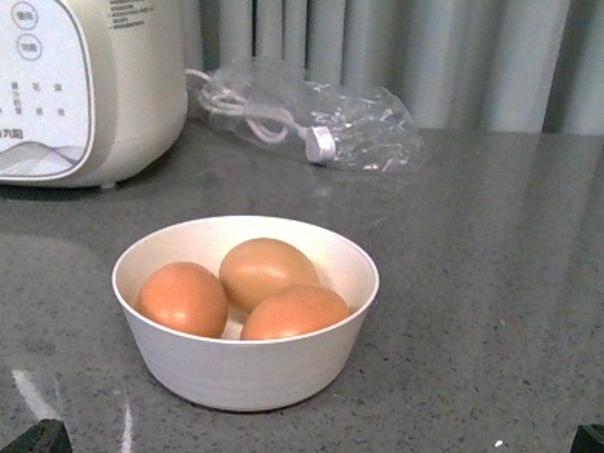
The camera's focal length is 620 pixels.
1. Any idea how wide the white bowl is?
3.8 inches.
2. Judging from the image, how far is the white rice cooker at pixel 30,40 from the brown egg at pixel 184,298?
9.6 inches.
3. For this image, determine the depth of the brown egg at pixel 184,298.
10.6 inches.
